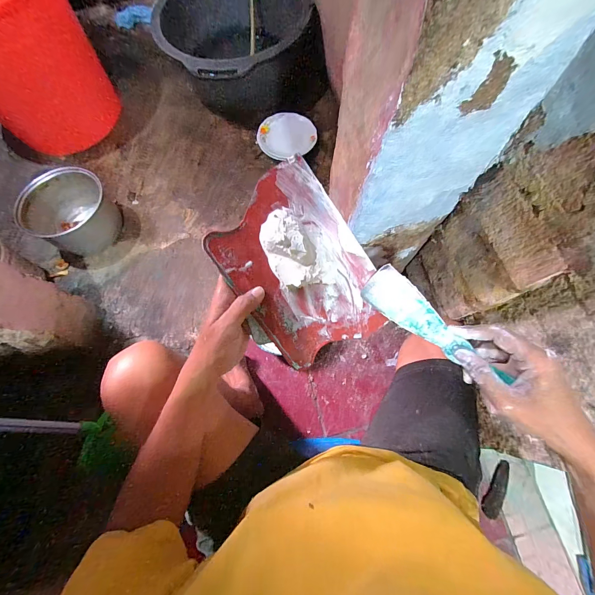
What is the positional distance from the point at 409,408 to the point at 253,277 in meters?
0.39

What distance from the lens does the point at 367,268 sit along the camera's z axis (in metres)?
0.34

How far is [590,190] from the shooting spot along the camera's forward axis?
30.3cm

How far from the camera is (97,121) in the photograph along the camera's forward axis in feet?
3.79

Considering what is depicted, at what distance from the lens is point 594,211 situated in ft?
1.00

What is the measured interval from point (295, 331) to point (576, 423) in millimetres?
267

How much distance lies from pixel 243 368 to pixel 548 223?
2.167 feet

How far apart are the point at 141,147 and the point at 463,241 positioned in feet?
3.73

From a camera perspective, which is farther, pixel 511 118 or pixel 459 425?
pixel 459 425

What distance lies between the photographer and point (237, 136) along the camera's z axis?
3.741 ft

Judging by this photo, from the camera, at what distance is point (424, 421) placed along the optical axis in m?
0.52

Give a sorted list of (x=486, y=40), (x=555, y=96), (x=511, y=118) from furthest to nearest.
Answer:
(x=511, y=118)
(x=555, y=96)
(x=486, y=40)

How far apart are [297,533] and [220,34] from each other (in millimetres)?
1401

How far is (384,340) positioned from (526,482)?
0.46m

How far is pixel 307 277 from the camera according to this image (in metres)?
0.30

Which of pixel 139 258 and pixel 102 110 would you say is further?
pixel 102 110

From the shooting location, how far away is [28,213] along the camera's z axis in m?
0.89

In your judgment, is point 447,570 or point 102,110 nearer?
point 447,570

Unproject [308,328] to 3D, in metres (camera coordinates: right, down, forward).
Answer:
(0.012, 0.035, 0.330)

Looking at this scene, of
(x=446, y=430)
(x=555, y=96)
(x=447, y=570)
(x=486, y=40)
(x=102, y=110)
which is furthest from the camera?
(x=102, y=110)

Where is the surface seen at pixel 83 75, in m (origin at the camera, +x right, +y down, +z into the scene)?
(-0.780, -0.809, 1.075)

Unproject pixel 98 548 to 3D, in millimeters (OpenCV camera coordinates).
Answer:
(-182, 229, 269)

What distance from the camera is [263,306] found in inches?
12.57
